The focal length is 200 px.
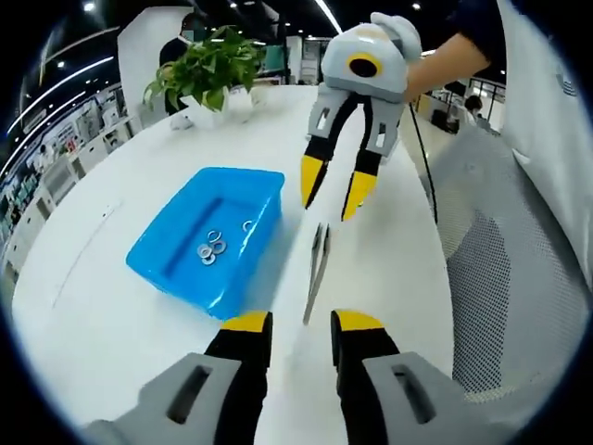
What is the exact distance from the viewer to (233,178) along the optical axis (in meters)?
0.239

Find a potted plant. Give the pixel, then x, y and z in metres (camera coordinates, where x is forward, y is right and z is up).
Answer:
[209, 69], at (0.336, -0.223, 0.382)

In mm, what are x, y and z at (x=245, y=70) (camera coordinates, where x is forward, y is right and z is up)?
(422, -157, 440)

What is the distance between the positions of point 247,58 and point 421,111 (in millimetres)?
5342

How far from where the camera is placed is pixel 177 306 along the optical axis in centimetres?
16.0

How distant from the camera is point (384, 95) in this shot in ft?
0.466

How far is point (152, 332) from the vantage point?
0.440ft

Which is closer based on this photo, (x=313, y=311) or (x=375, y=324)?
(x=375, y=324)

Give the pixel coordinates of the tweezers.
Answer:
[317,270]

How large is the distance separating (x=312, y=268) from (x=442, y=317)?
6.16 inches

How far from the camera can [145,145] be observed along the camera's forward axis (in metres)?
0.523

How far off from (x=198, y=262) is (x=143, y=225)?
0.147 m

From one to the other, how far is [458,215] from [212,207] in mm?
391

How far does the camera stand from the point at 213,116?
0.539 metres

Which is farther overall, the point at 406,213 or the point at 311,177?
the point at 406,213

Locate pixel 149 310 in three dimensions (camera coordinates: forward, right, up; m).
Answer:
(0.150, -0.163, -0.094)

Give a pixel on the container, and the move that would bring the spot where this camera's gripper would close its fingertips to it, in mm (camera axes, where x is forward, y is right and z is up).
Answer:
(167,264), offset (67, -154, 12)

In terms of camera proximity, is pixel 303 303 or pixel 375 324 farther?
pixel 303 303

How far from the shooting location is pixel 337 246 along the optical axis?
219 mm

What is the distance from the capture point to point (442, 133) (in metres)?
3.309
